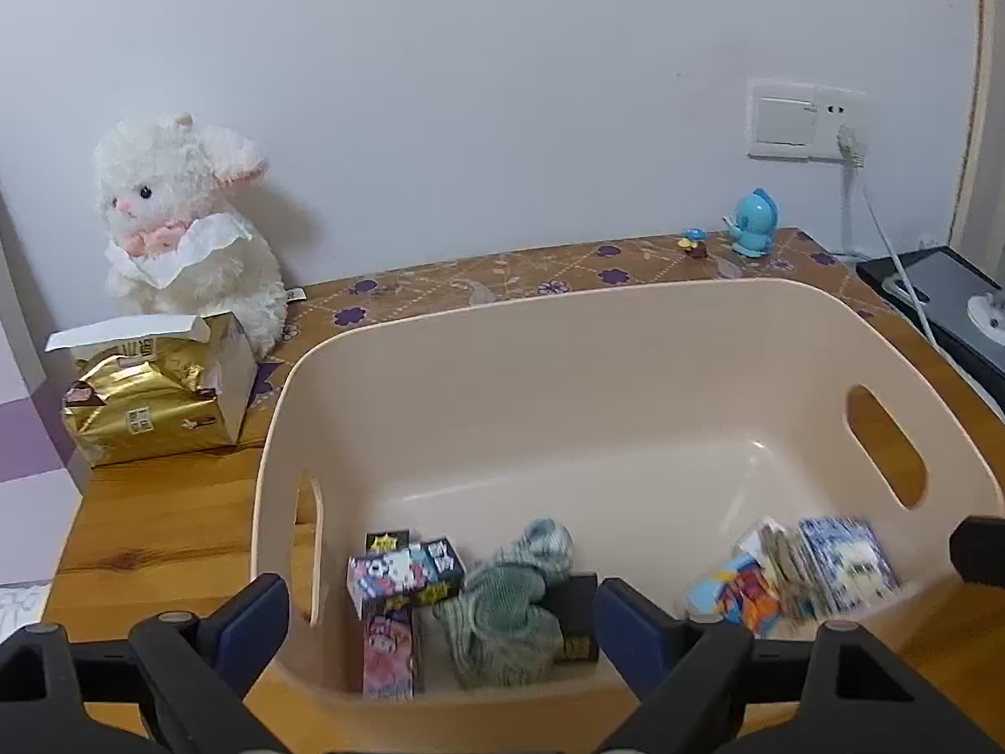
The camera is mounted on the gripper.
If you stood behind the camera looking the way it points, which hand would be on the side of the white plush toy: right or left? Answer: left
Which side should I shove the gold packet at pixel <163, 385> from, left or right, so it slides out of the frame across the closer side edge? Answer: right
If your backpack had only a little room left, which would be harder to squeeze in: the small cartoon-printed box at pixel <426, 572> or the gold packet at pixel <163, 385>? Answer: the gold packet
